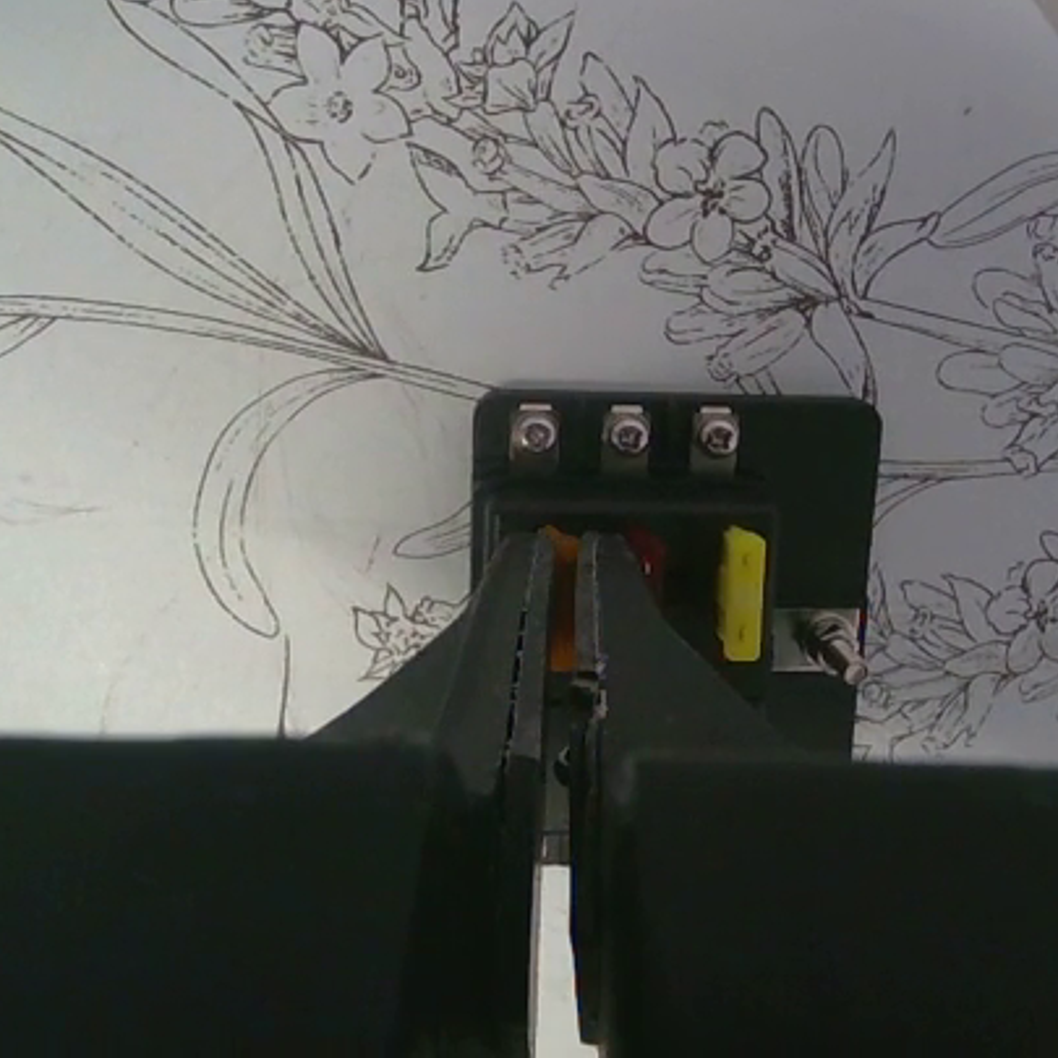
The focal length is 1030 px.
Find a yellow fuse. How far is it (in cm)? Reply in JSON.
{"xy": [743, 547], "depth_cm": 15.9}
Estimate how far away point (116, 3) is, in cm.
15.6
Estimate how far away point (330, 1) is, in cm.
16.0
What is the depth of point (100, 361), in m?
0.165
